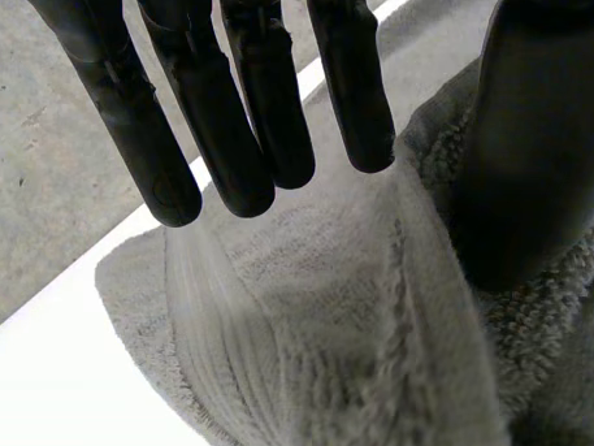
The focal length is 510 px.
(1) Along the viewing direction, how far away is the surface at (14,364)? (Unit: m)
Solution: Estimated at 0.435 m.
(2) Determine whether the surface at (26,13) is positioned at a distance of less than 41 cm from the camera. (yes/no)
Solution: no
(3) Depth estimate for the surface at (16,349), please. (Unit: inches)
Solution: It's about 18.3 in away.
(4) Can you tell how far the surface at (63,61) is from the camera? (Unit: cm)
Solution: About 57.1 cm from the camera.
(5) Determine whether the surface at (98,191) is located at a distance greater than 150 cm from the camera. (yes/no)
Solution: no
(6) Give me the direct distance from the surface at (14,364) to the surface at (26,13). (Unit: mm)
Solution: That's roughly 358 mm.
